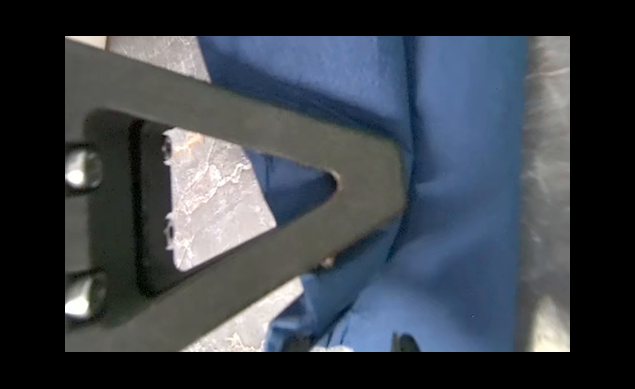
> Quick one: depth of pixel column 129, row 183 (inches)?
3.9 in
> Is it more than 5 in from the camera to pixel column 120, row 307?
no
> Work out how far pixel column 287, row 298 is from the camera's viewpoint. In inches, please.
7.2 in
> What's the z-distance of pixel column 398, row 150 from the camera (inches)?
3.8 in
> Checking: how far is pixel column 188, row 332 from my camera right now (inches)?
3.5 in
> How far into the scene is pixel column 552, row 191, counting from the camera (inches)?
4.0 in
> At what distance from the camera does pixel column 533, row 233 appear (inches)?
4.2 in
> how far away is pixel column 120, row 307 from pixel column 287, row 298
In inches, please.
3.8 in
